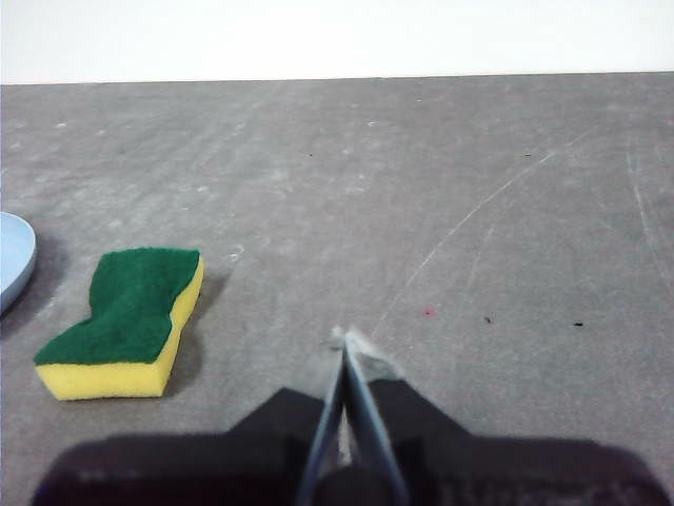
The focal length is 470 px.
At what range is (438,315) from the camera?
304 mm

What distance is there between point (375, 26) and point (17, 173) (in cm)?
50.8

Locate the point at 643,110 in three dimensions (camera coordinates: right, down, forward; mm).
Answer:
(353, -168, 564)

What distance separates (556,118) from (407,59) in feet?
0.872

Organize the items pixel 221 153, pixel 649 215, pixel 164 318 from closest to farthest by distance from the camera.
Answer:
1. pixel 164 318
2. pixel 649 215
3. pixel 221 153

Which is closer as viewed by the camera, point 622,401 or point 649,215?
point 622,401

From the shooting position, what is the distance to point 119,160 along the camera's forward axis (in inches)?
21.13

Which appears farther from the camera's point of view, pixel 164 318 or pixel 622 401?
pixel 164 318

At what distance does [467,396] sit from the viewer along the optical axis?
25.4 cm

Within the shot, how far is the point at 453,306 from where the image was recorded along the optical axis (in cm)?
31.1

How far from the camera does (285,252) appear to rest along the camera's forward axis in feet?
1.222

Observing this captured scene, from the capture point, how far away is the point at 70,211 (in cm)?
44.8

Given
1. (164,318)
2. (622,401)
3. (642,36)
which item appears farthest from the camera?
(642,36)

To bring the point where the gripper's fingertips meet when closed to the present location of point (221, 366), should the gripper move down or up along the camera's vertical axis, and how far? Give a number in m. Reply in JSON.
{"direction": "down", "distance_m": 0.042}

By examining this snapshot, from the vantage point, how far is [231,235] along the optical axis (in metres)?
0.398

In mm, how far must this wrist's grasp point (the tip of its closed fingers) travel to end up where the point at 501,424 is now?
146

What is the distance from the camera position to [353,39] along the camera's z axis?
72.0 centimetres

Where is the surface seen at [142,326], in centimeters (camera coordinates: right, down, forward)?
(-11.3, 4.2, 26.6)

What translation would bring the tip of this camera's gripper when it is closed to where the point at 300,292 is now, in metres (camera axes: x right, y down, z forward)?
(-0.031, 0.003, 0.198)

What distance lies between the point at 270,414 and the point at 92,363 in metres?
0.204

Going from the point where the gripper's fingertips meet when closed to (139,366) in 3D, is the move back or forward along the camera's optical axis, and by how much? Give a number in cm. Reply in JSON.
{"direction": "forward", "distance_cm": 11.6}

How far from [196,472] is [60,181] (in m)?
0.539

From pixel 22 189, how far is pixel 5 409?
0.309m

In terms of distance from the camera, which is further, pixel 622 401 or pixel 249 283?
pixel 249 283

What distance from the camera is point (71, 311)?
33.1cm

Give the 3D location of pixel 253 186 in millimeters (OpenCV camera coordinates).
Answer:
(-91, -65, 468)

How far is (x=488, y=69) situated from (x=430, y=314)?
54.4cm
